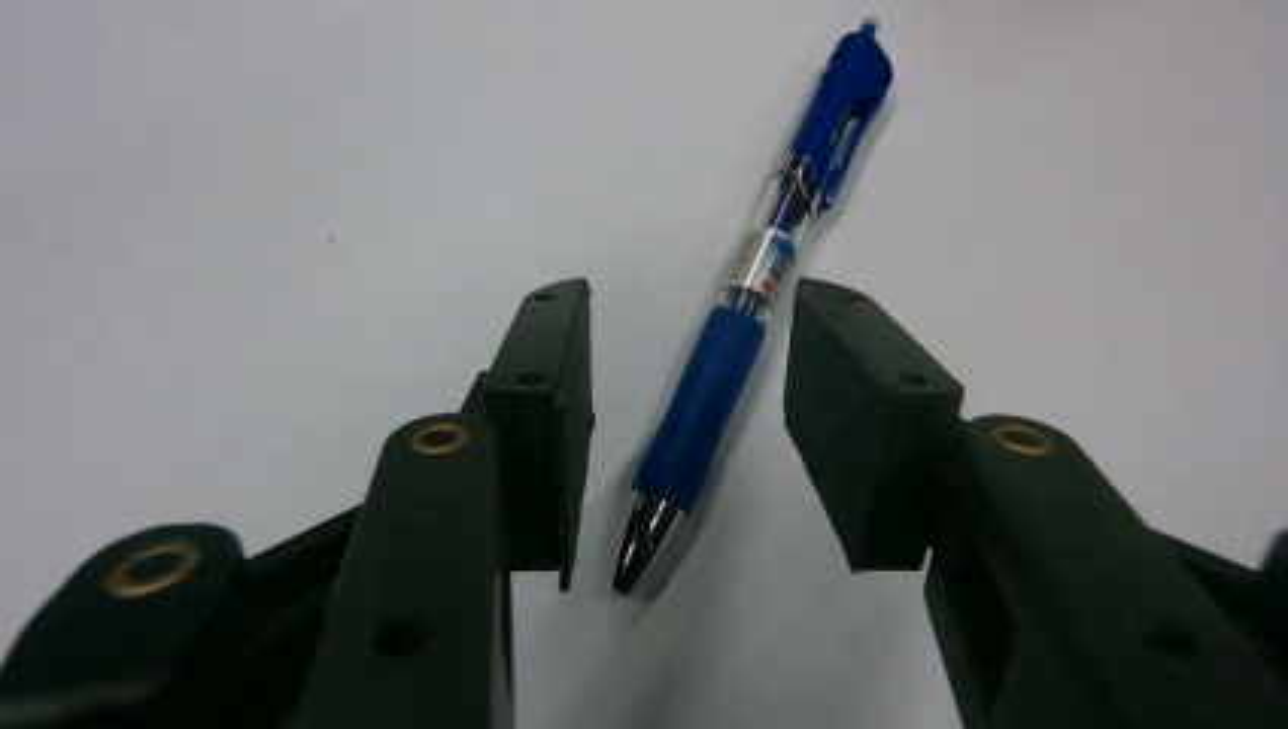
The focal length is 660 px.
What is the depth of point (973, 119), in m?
0.16
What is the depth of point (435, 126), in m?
0.17
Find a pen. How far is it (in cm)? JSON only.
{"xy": [855, 77], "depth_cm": 15.1}
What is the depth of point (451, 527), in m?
0.06
